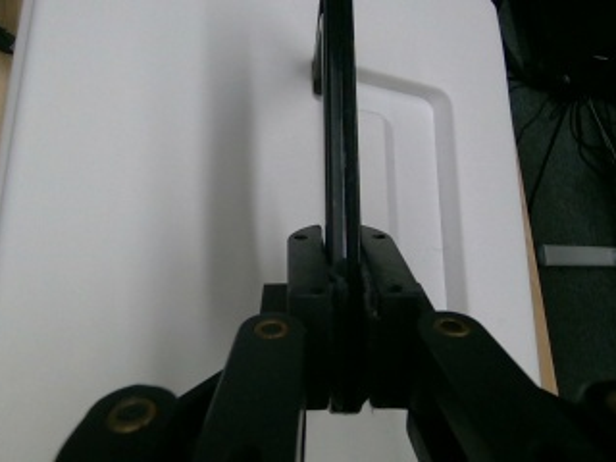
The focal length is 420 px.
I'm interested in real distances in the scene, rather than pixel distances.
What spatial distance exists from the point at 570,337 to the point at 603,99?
87.8cm

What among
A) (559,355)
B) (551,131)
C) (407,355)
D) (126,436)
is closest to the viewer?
(126,436)

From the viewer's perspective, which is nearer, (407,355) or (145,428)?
(145,428)

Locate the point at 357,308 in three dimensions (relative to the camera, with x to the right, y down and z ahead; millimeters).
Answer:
(10, 16, 89)

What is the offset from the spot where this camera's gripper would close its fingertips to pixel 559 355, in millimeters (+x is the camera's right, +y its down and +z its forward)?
(748, 367, 1151)

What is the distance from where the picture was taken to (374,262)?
90mm

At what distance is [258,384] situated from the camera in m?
0.06

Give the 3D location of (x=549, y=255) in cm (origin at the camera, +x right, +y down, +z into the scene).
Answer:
(74.4, 7.4, 129.6)

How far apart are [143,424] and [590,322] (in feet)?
5.27

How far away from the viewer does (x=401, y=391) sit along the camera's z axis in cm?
8.0

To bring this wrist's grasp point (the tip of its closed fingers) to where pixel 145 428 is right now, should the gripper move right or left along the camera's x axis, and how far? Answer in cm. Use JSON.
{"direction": "left", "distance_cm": 2.8}

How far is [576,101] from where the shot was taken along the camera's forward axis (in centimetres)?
149.1

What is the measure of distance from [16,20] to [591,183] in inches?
66.40

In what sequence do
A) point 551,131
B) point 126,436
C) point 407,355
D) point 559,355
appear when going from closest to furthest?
point 126,436, point 407,355, point 559,355, point 551,131

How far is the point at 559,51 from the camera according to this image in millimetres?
1421

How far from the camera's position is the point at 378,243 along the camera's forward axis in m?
0.10

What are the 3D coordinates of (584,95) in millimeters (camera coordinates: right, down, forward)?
(971, -478, 1475)

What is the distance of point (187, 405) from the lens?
61 millimetres

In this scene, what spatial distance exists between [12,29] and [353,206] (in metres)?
0.31

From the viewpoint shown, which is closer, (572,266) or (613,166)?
(572,266)

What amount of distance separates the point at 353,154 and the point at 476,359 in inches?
1.99

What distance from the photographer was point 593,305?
1364mm

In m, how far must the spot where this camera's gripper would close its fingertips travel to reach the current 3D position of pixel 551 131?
1.60

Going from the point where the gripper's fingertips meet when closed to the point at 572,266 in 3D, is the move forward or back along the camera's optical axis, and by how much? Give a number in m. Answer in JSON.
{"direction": "forward", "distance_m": 1.238}

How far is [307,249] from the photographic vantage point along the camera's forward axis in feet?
0.33

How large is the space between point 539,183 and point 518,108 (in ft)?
0.85

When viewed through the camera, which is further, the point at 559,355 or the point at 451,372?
the point at 559,355
